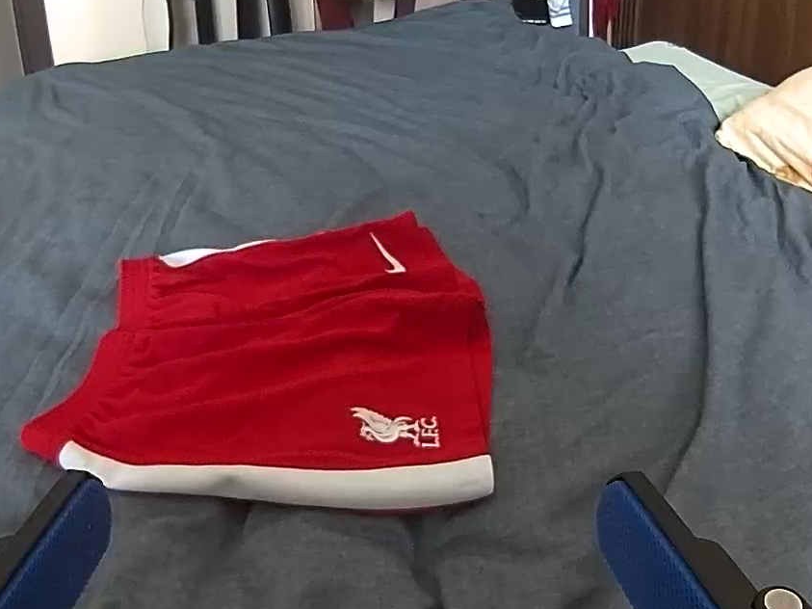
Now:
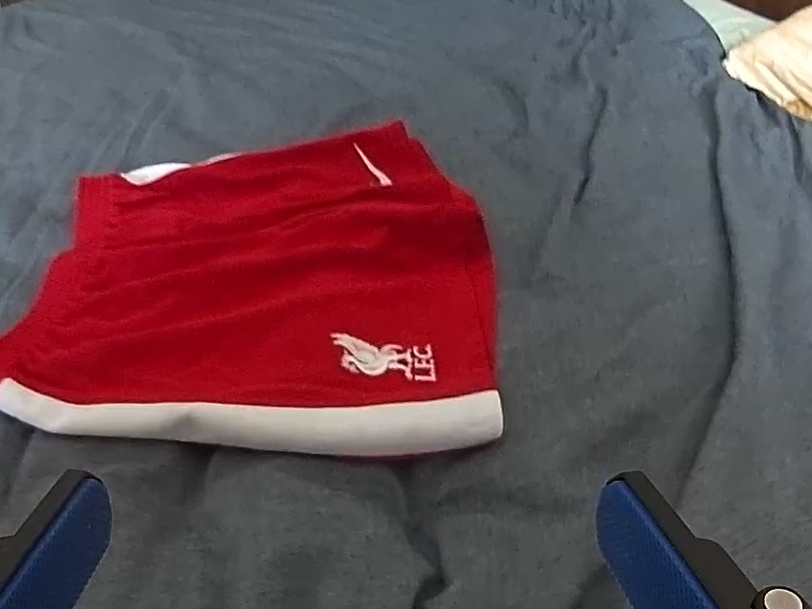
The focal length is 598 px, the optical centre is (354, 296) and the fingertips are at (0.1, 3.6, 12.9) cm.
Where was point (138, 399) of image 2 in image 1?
[186, 462]
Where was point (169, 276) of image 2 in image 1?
[207, 356]
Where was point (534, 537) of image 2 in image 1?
[517, 574]
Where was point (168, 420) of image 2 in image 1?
[212, 480]
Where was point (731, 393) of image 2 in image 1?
[693, 454]
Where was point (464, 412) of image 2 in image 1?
[461, 474]
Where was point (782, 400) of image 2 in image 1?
[742, 457]
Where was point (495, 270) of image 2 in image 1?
[493, 350]
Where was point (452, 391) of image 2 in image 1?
[452, 456]
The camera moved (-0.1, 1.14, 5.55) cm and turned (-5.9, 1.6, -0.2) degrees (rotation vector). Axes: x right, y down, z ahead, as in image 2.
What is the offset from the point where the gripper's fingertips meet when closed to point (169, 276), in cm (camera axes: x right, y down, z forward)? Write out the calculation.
Same point in image 1: (207, 356)
Lens distortion: too large to triangulate
Depth ≈ 34.8 cm
Right of the camera ≈ -11.2 cm
Down from the camera ≈ -1.2 cm
Offset = (right, down, depth) − fingertips = (-11.2, -1.2, 34.8) − (0.1, 3.6, 12.9) = (-11.3, -4.8, 21.9) cm
Between the fingers? no
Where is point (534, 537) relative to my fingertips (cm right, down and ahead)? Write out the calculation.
Same point in image 1: (517, 574)
Lens distortion: too large to triangulate
Depth ≈ 22.1 cm
Right of the camera ≈ 7.3 cm
Down from the camera ≈ 9.8 cm
Offset = (right, down, depth) − fingertips = (7.3, 9.8, 22.1) − (0.1, 3.6, 12.9) = (7.2, 6.2, 9.2) cm
Between the fingers? no
